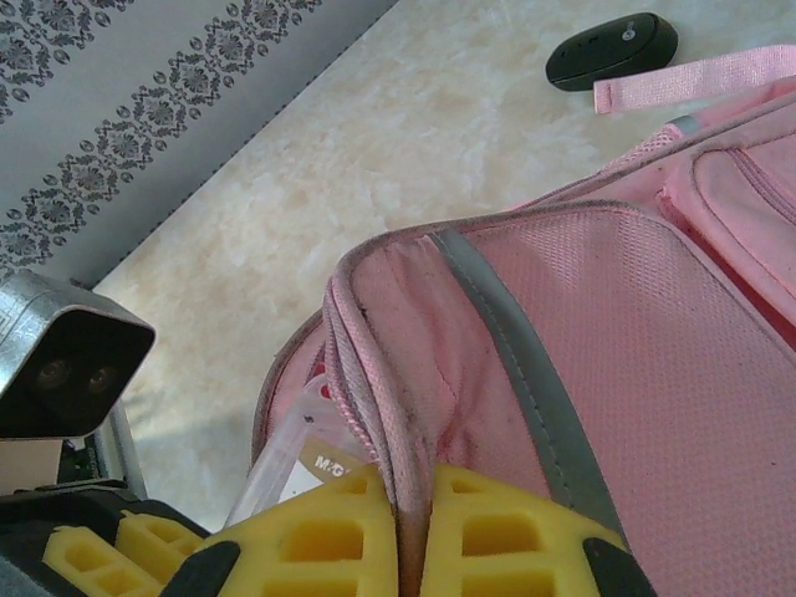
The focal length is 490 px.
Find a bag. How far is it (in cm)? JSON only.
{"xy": [585, 347], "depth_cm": 20.1}
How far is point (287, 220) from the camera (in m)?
0.497
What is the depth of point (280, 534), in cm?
6.6
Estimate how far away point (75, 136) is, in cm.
56.1
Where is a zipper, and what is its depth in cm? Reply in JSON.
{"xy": [748, 171], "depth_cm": 23.2}
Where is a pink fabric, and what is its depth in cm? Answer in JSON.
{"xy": [755, 67], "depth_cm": 32.8}
